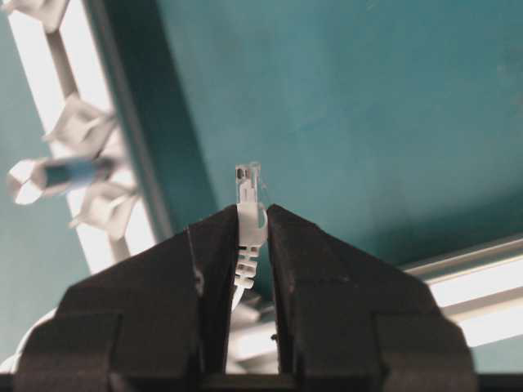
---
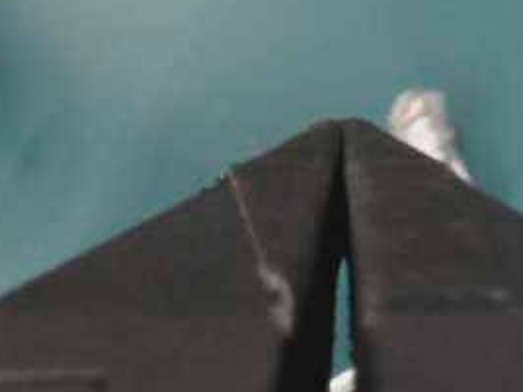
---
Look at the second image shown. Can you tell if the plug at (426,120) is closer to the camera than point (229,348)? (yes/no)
no
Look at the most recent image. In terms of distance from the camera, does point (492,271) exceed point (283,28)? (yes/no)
no
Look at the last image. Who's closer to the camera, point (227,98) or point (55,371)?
point (55,371)
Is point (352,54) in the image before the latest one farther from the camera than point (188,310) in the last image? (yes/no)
yes
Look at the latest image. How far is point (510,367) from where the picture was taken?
8.0 centimeters
